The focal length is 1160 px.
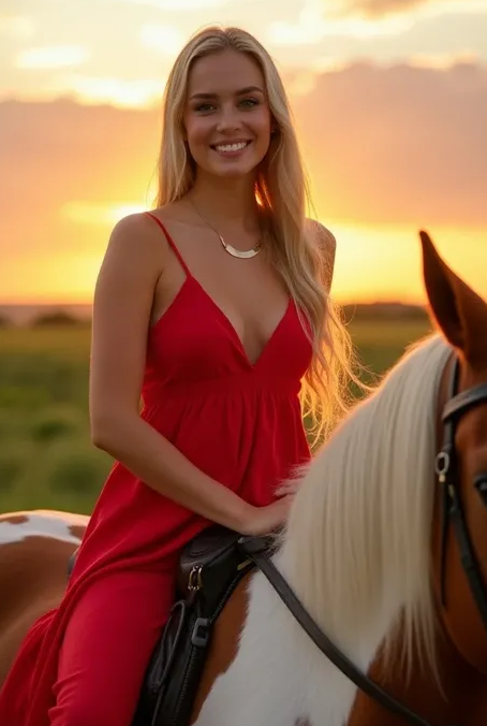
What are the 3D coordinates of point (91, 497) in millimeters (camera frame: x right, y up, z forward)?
(-1525, -1352, 11681)

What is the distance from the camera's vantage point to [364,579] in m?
2.15

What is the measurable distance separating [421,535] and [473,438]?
0.68 feet

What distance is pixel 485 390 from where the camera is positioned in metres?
1.94

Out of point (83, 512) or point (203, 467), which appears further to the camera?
point (83, 512)

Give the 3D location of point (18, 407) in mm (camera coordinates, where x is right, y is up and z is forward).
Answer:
(-4433, -878, 22937)

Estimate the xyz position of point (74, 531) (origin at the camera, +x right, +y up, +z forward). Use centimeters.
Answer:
(-55, -55, 381)

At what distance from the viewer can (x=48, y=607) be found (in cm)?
322

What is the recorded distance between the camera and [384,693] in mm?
2158

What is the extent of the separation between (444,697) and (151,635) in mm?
686

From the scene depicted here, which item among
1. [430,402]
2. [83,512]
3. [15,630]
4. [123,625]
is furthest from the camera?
[83,512]

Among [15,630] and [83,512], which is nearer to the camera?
[15,630]

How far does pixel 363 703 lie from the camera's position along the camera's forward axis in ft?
7.22

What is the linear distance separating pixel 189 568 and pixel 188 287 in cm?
64

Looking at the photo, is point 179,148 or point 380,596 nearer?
point 380,596

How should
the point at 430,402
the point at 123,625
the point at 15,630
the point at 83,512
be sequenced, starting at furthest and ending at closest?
the point at 83,512 > the point at 15,630 > the point at 123,625 > the point at 430,402

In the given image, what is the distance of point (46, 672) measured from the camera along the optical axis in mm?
2636

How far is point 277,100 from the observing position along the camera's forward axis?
291 centimetres

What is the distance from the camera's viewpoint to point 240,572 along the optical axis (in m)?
2.51

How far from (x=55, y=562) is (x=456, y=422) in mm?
1870

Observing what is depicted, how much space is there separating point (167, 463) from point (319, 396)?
2.16 ft

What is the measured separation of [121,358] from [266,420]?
1.24ft

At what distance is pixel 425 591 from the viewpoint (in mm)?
2049
